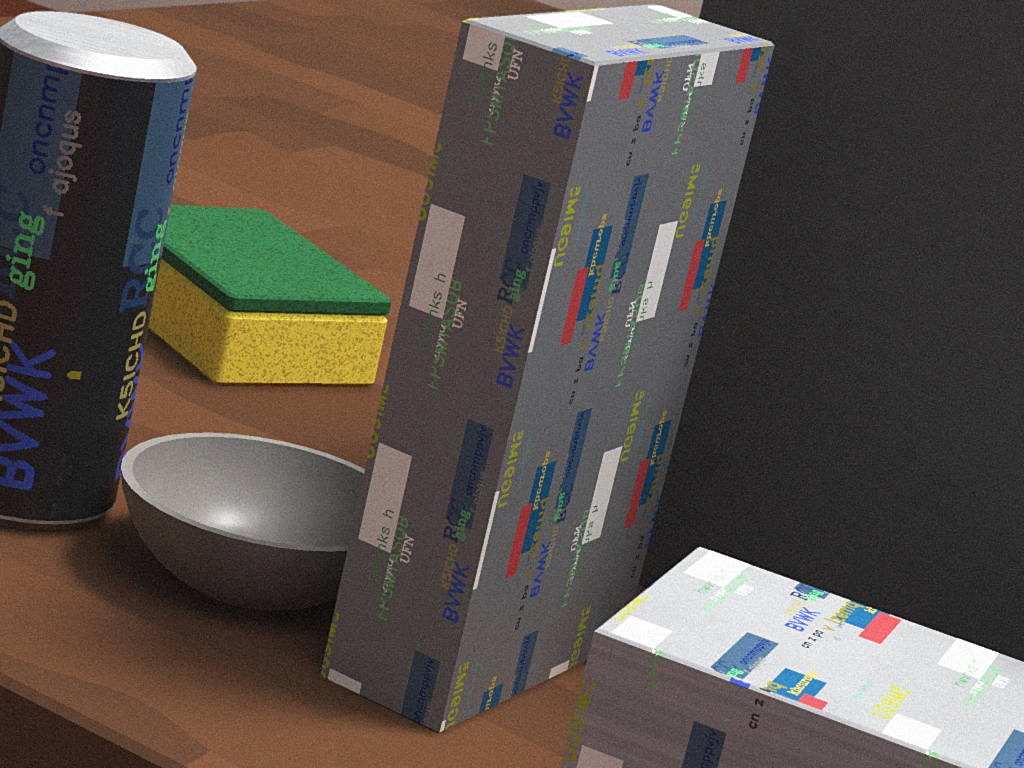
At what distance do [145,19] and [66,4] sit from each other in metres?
3.542

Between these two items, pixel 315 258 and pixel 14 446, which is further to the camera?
pixel 315 258

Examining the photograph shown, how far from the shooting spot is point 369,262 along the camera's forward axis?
106.6 cm

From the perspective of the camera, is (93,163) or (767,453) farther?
(767,453)

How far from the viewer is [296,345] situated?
35.30 inches

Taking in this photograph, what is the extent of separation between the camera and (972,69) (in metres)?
0.695

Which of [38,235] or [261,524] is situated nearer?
[38,235]

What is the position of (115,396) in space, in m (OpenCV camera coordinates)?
(-0.107, 0.003, 0.737)

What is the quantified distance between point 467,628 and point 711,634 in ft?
0.298

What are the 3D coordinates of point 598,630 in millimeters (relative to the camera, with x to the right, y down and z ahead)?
(19, 53, 586)

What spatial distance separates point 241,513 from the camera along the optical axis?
2.503 feet

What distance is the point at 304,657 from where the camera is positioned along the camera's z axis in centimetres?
70.3

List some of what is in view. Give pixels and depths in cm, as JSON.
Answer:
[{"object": "sponge", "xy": [263, 303], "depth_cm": 88.3}, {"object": "can", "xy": [79, 250], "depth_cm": 71.3}]

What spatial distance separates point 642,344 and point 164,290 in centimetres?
26.3

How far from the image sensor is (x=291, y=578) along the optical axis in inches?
27.67

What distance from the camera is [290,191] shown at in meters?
1.142

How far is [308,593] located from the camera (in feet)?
2.330

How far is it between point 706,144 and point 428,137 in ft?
2.004
